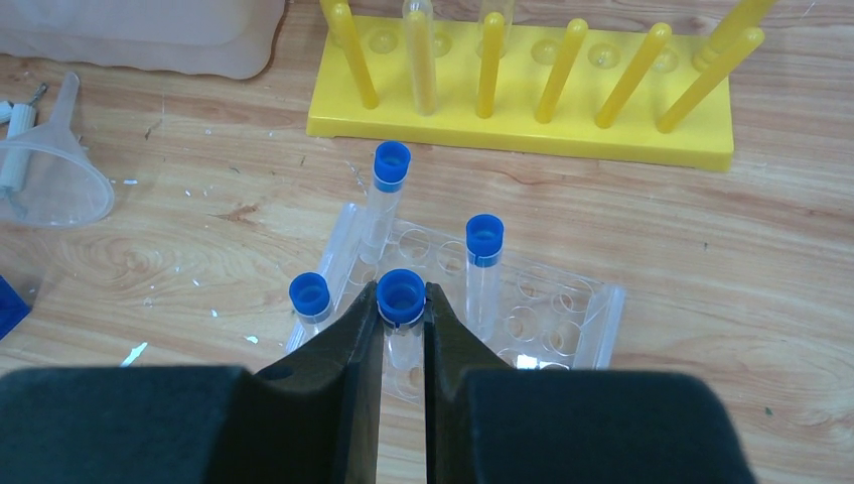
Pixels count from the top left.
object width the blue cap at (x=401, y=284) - 1.2 centimetres
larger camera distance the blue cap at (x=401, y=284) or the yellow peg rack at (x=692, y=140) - the yellow peg rack
